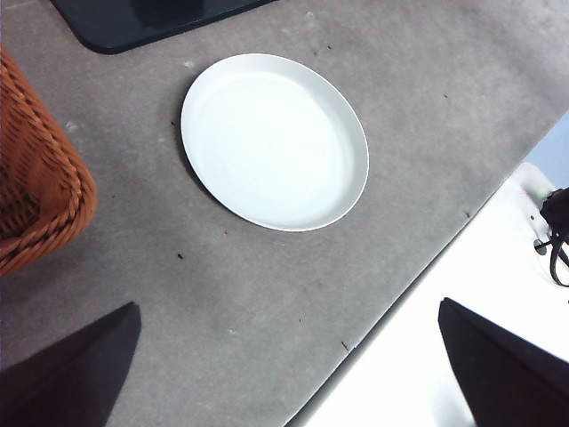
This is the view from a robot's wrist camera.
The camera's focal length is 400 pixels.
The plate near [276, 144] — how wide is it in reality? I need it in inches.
roughly 7.4 inches
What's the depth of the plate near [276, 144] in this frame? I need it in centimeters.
About 39.5 centimeters from the camera.
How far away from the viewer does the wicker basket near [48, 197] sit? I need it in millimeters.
About 275 millimeters.
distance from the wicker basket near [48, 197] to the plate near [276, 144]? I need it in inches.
The distance is about 7.9 inches.
